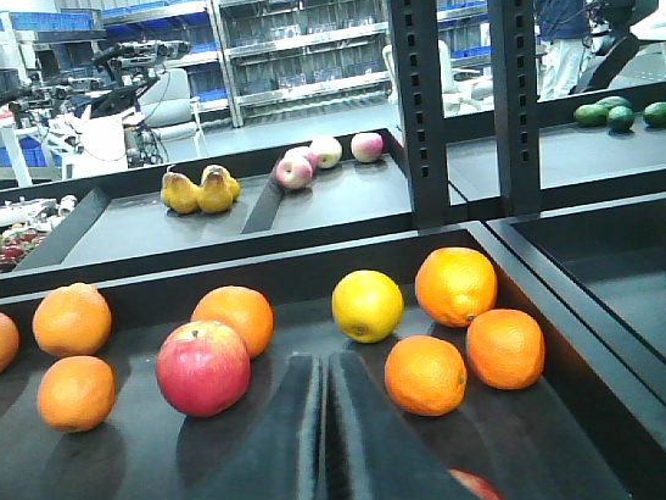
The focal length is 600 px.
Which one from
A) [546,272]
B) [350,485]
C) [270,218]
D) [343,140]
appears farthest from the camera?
[343,140]

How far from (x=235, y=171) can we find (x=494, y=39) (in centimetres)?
99.8

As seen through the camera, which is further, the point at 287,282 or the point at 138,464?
the point at 287,282

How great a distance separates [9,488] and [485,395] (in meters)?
0.462

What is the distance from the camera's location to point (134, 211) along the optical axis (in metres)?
1.469

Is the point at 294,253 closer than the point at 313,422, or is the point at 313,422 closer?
the point at 313,422

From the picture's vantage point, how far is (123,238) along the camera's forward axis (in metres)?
1.275

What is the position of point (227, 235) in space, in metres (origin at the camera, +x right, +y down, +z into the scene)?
(-0.210, -0.027, 1.184)

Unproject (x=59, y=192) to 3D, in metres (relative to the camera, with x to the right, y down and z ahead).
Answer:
(-0.733, -0.155, 1.604)

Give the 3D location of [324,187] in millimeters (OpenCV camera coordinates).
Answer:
(-21, -147, 1411)

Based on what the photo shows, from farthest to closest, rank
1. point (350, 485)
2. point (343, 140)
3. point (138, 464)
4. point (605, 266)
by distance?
1. point (343, 140)
2. point (605, 266)
3. point (138, 464)
4. point (350, 485)

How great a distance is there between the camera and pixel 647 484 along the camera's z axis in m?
0.432

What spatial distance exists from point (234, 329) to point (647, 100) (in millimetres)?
1096

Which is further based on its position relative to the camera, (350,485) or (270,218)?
(270,218)

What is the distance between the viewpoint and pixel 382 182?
1.375m

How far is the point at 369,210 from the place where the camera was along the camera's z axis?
1.197 m

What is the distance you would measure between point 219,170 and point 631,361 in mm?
1057

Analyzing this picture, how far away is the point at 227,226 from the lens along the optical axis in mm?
1244

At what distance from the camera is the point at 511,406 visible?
0.571 meters

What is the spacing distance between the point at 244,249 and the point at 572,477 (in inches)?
23.25

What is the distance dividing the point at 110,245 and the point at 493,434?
3.102ft

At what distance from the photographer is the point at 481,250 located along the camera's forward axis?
782mm

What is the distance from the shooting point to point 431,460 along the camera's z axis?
0.080 meters
